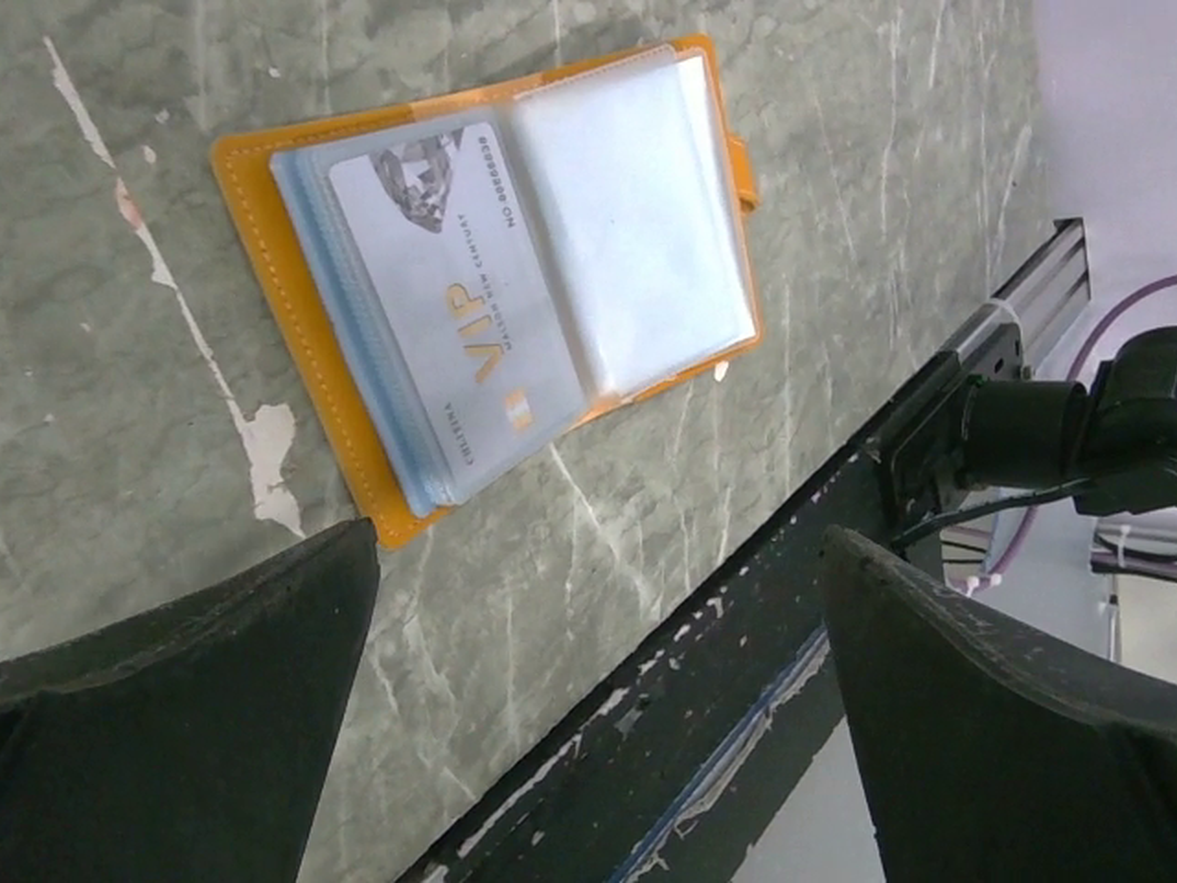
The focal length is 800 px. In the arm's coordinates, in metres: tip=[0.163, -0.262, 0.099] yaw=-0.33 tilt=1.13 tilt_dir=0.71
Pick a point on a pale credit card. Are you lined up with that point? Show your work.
Pale credit card: at (427, 194)
Going straight down, the gripper lands at: (383, 513)
Error right in the image ≈ 0.006 m
Error up in the image ≈ 0.081 m
Image right, in the arm's axes = (cos(yaw), sin(yaw)) = (cos(-0.33), sin(-0.33)) = (0.946, -0.324)
Image up, in the arm's axes = (-sin(yaw), cos(yaw)) = (0.324, 0.946)
Move = error right × image right + error up × image up = 0.006 × (0.946, -0.324) + 0.081 × (0.324, 0.946) = (0.032, 0.075) m
Goal = tip + move = (0.163, -0.262) + (0.032, 0.075) = (0.195, -0.187) m
Length of the move = √(0.032² + 0.075²) = 0.082 m
Lined up (within 0.02 m)? 0.082 ≥ 0.02, so no
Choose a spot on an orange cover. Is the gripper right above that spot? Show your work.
Orange cover: at (243, 151)
Going straight down, the gripper lands at: (383, 513)
Error right in the image ≈ -0.037 m
Error up in the image ≈ 0.083 m
Image right, in the arm's axes = (cos(yaw), sin(yaw)) = (cos(-0.33), sin(-0.33)) = (0.946, -0.324)
Image up, in the arm's axes = (-sin(yaw), cos(yaw)) = (0.324, 0.946)
Move = error right × image right + error up × image up = -0.037 × (0.946, -0.324) + 0.083 × (0.324, 0.946) = (-0.008, 0.091) m
Goal = tip + move = (0.163, -0.262) + (-0.008, 0.091) = (0.155, -0.171) m
Length of the move = √((-0.008)² + 0.091²) = 0.091 m
Lined up (within 0.02 m)? 0.091 ≥ 0.02, so no
